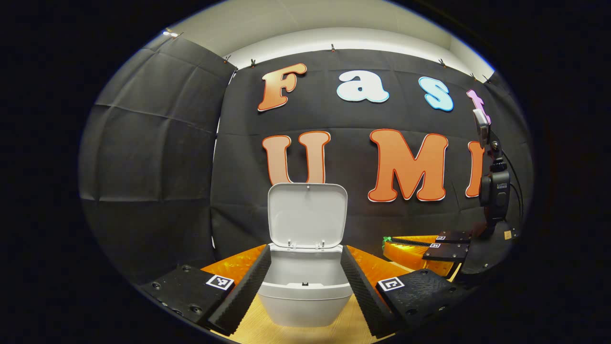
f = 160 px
For the log: distance between the point at <316, 177> and the point at <191, 97>, in centimeters? Tell me briefly.
Answer: About 86.0 cm, straight-line.
How far would I have to move to get from the point at <394, 192> to the point at <401, 183> in a straight line, in centimeters? Tell me briefly.
Answer: Best guess: 5.6 cm.
How far away does the point at <347, 249> sit from the point where this was shot, in centimeters? Tell me briefly.
Answer: Maybe 13.8 cm.
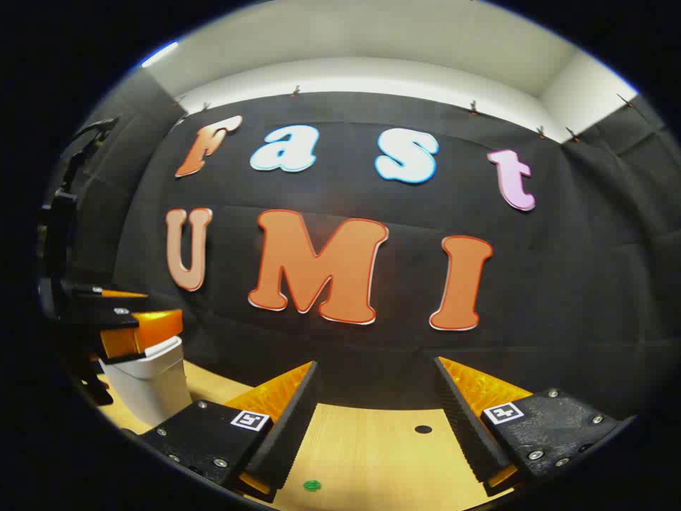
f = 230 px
For the log: distance between the point at <426, 189> and the point at <467, 197>, in centimeters? Tell me briefly.
Answer: About 13.5 cm, straight-line.
How far would I have to move to get from the point at <354, 340> to the point at <389, 96> in a straight line, in centimeters? Tell me briefly.
Answer: Best guess: 107.4 cm.
How far away does the point at <389, 96> sit from the point where this was shot, in centimeters? Tell me briefly.
Answer: Maybe 74.4 cm.
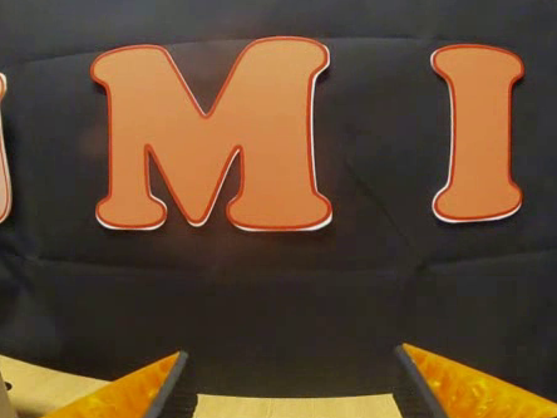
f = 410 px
For the log: distance between the point at <181, 316> and the point at <166, 334>, in centimeters? Tell me briefly.
Answer: About 5.3 cm, straight-line.
How far would I have to move to get from the point at <228, 77> to the point at <43, 364> in a straight line, in centimeters? Tell me briefly.
Answer: Best guess: 72.1 cm.
How far away does the point at <43, 364> sit from the point where this was shot, in centimeters? Tell me briefly.
Answer: Maybe 66.4 cm.
